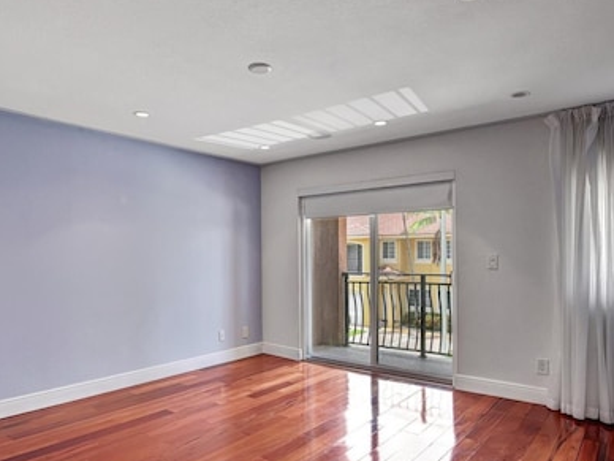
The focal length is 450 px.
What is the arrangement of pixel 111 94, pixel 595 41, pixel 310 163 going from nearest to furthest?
pixel 595 41 < pixel 111 94 < pixel 310 163

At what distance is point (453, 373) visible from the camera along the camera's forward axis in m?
4.37

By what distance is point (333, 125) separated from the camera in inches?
168

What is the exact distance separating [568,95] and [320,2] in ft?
7.73

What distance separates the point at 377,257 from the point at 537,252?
1.63 metres

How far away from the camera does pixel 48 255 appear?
3.81m

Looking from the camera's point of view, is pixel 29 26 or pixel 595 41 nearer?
pixel 29 26

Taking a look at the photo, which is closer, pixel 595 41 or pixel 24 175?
pixel 595 41

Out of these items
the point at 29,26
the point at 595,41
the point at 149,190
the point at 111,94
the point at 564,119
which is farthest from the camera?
the point at 149,190

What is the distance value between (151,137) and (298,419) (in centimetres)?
305

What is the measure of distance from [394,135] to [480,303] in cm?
184

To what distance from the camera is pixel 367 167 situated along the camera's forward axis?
5067 mm

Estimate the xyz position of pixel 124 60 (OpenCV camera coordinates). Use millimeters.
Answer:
(-1122, -1024, 2726)

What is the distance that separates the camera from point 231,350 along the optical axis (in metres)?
5.44

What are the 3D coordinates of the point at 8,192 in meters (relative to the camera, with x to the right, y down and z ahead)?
(-2.50, -0.31, 3.59)

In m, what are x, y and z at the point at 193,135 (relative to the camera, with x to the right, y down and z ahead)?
(-1.13, -0.93, 4.42)

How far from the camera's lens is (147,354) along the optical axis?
14.8ft

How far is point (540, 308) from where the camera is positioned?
13.0 feet

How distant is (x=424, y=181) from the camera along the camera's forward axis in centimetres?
466

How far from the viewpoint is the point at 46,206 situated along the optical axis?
3827mm

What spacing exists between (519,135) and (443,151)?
67cm

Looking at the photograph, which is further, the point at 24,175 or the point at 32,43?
the point at 24,175

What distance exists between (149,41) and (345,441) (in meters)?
2.84
